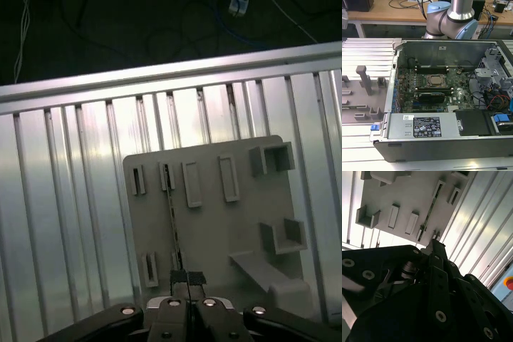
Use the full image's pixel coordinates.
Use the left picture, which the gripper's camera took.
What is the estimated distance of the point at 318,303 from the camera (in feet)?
1.197

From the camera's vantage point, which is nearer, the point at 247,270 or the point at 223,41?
the point at 247,270

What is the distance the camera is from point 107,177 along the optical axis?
360 mm

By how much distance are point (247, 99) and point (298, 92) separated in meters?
0.070

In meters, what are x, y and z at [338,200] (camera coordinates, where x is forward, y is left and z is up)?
(0.372, -0.221, -0.039)

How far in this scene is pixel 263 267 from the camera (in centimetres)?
29.6

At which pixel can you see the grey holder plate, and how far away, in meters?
(219, 229), 0.355 meters

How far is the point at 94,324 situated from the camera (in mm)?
101

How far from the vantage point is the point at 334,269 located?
0.367 metres

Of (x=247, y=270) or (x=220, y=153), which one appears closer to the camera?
(x=247, y=270)

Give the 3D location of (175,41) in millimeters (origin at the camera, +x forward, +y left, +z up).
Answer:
(1183, -19, 543)

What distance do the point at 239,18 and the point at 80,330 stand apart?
4.439ft

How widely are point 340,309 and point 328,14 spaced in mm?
1316

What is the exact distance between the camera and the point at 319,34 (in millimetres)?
1231

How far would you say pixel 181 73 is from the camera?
1.218 ft

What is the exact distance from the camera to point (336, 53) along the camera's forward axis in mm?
379

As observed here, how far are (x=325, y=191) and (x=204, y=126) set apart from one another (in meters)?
0.181

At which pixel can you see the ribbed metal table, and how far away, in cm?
(47, 214), 35.4 cm

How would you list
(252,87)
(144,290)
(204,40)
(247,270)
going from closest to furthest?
1. (247,270)
2. (144,290)
3. (252,87)
4. (204,40)
